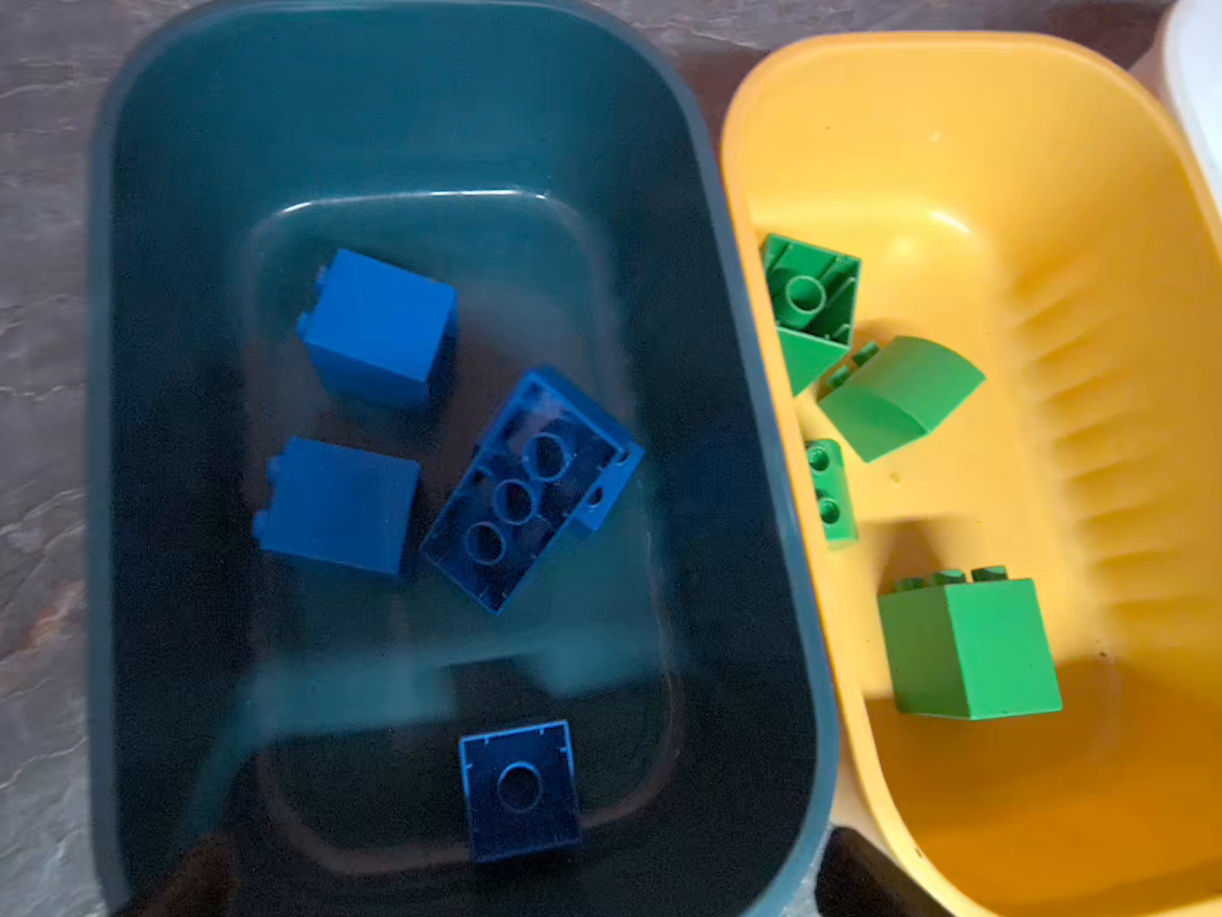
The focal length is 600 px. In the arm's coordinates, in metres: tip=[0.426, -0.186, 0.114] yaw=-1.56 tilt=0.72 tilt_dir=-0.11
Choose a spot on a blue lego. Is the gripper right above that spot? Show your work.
Blue lego: pixel (517, 763)
Going straight down, the gripper lands at: (490, 788)
Offset right in the image: about 0.008 m
Offset up in the image: about 0.007 m
Image right, in the arm's axes = (cos(yaw), sin(yaw)) = (cos(-1.56), sin(-1.56)) = (0.011, -1.000)
Image up, in the arm's axes = (-sin(yaw), cos(yaw)) = (1.000, 0.011)
Move = offset right * image right + offset up * image up = 0.008 * (0.011, -1.000) + 0.007 * (1.000, 0.011) = (0.007, -0.008) m
Goal = tip + move = (0.426, -0.186) + (0.007, -0.008) = (0.433, -0.194) m
Length of the move = sqrt(0.007^2 + (-0.008)^2) = 0.011 m
Lined up (within 0.02 m)? 0.011 < 0.02, so yes
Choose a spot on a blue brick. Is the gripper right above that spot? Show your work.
Blue brick: pixel (335, 517)
Going straight down, the gripper lands at: (490, 788)
Offset right in the image: about -0.045 m
Offset up in the image: about 0.070 m
Image right, in the arm's axes = (cos(yaw), sin(yaw)) = (cos(-1.56), sin(-1.56)) = (0.011, -1.000)
Image up, in the arm's axes = (-sin(yaw), cos(yaw)) = (1.000, 0.011)
Move = offset right * image right + offset up * image up = -0.045 * (0.011, -1.000) + 0.070 * (1.000, 0.011) = (0.070, 0.046) m
Goal = tip + move = (0.426, -0.186) + (0.070, 0.046) = (0.496, -0.140) m
Length of the move = sqrt(0.070^2 + 0.046^2) = 0.084 m
Lined up (within 0.02 m)? 0.084 >= 0.02, so no
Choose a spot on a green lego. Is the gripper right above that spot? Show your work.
Green lego: pixel (965, 631)
Going straight down, the gripper lands at: (490, 788)
Offset right in the image: about 0.146 m
Offset up in the image: about 0.041 m
Image right, in the arm's axes = (cos(yaw), sin(yaw)) = (cos(-1.56), sin(-1.56)) = (0.011, -1.000)
Image up, in the arm's axes = (-sin(yaw), cos(yaw)) = (1.000, 0.011)
Move = offset right * image right + offset up * image up = 0.146 * (0.011, -1.000) + 0.041 * (1.000, 0.011) = (0.043, -0.146) m
Goal = tip + move = (0.426, -0.186) + (0.043, -0.146) = (0.469, -0.332) m
Length of the move = sqrt(0.043^2 + (-0.146)^2) = 0.152 m
Lined up (within 0.02 m)? 0.152 >= 0.02, so no
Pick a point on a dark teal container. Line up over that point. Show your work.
Dark teal container: pixel (471, 141)
Going straight down, the gripper lands at: (490, 788)
Offset right in the image: about -0.008 m
Offset up in the image: about 0.200 m
Image right, in the arm's axes = (cos(yaw), sin(yaw)) = (cos(-1.56), sin(-1.56)) = (0.011, -1.000)
Image up, in the arm's axes = (-sin(yaw), cos(yaw)) = (1.000, 0.011)
Move = offset right * image right + offset up * image up = -0.008 * (0.011, -1.000) + 0.200 * (1.000, 0.011) = (0.200, 0.010) m
Goal = tip + move = (0.426, -0.186) + (0.200, 0.010) = (0.626, -0.176) m
Length of the move = sqrt(0.200^2 + 0.010^2) = 0.200 m
Lined up before the move (within 0.02 m)? 0.200 >= 0.02, so no
